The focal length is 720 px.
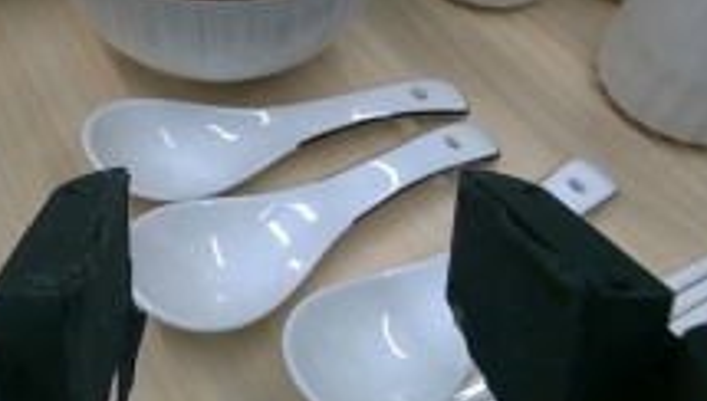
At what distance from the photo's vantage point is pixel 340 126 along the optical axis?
0.238 meters

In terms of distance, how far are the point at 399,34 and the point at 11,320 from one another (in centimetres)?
23.8

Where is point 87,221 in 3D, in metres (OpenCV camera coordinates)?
(-0.031, 0.003, 0.081)

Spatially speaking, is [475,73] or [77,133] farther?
[475,73]

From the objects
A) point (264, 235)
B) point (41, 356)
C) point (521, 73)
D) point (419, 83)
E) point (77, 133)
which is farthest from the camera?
point (521, 73)

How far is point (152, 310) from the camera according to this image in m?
0.177

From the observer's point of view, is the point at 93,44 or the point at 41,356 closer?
the point at 41,356

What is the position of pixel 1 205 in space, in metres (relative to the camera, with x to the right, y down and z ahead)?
(-0.112, 0.002, 0.213)

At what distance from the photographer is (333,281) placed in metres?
0.215

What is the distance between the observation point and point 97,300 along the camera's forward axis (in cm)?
7.6

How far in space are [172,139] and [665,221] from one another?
0.160 meters

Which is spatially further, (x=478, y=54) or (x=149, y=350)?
(x=478, y=54)

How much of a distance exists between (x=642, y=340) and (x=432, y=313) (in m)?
0.129

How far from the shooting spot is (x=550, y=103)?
0.273m

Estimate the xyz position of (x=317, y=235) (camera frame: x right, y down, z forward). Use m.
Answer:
(-0.011, 0.010, 0.212)

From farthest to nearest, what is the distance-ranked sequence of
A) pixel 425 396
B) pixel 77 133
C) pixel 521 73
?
pixel 521 73, pixel 77 133, pixel 425 396

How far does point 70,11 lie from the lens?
10.59 inches

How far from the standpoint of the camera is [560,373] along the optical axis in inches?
3.11

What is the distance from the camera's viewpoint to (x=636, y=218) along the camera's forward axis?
247 mm

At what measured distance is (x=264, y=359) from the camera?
199 mm

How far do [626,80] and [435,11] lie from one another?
0.252ft

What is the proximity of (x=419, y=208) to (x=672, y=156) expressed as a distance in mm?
94

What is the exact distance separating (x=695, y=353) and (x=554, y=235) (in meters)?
0.019
